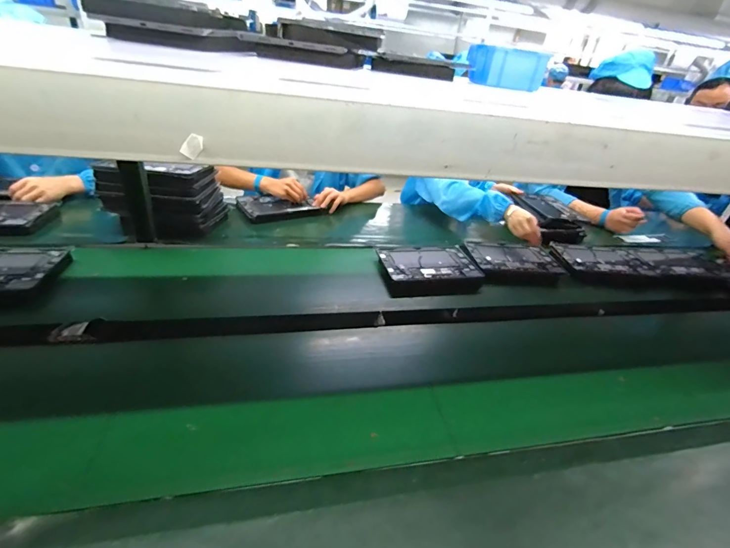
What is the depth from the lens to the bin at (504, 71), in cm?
70.3
